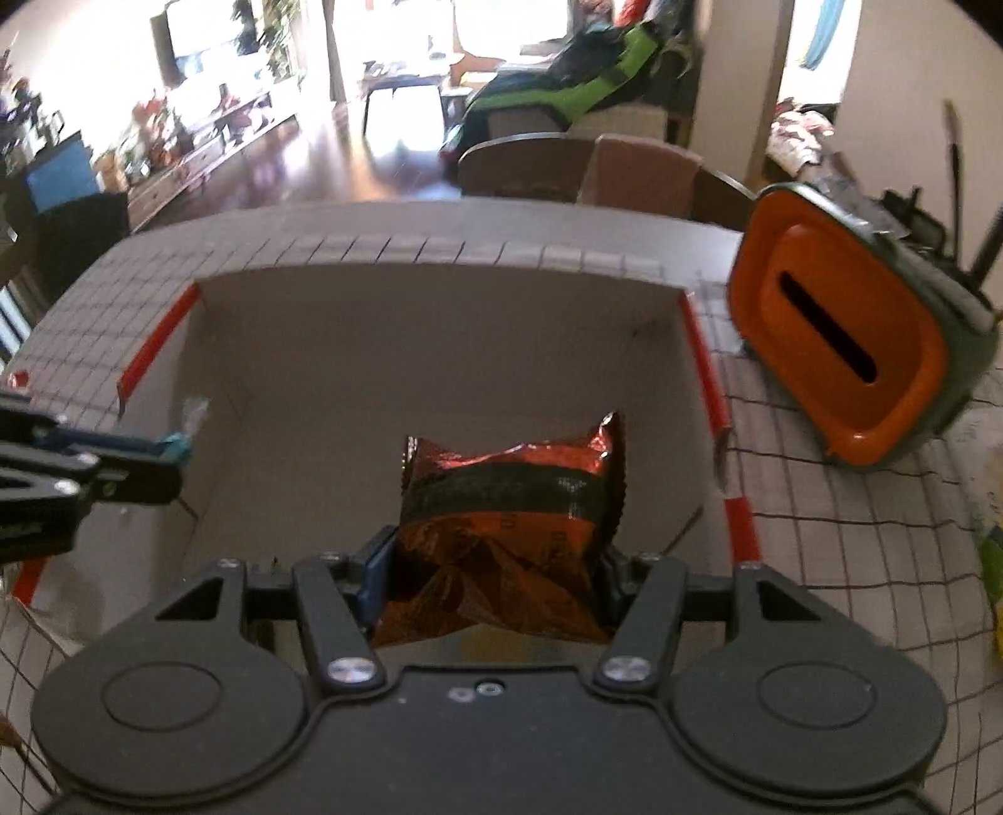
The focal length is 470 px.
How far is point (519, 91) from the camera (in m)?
1.364
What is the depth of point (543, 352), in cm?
24.8
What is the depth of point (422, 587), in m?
0.111
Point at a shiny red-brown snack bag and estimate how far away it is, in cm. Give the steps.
Position in the image: (508, 526)
Edge pixels: (399, 532), (617, 527)
Apparent size = sqrt((617 - 399)**2 + (532 - 527)**2) = 218 px
Actual size ~ 5.3 cm
Depth = focal length * actual size / apparent size = 470 * 5.3 / 218 = 11.4 cm
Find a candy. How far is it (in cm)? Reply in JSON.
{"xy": [191, 420], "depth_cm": 23.0}
